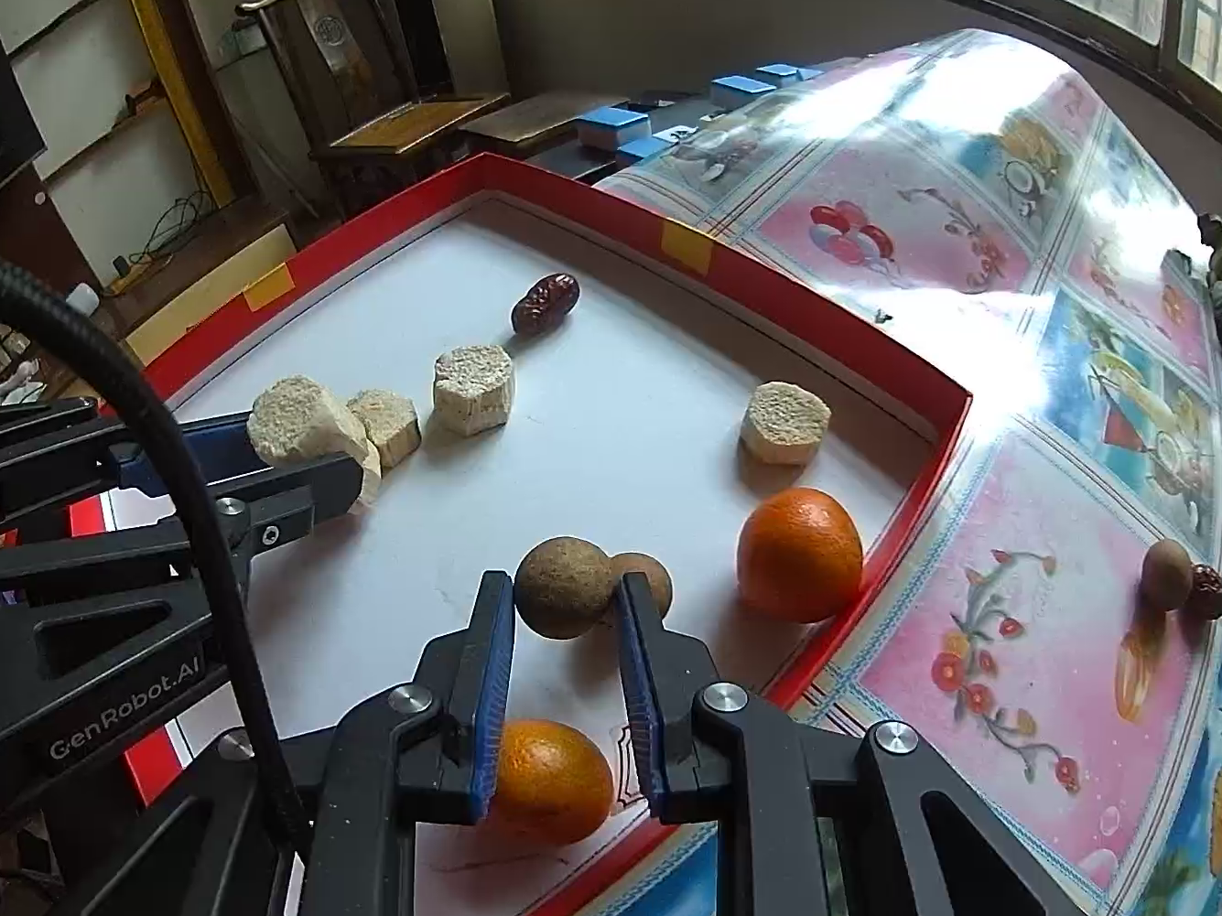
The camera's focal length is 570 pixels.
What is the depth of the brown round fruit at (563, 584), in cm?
12.3
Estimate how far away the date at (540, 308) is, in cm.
22.4
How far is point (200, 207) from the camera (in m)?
1.54
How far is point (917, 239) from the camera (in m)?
0.23
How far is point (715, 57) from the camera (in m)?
1.15
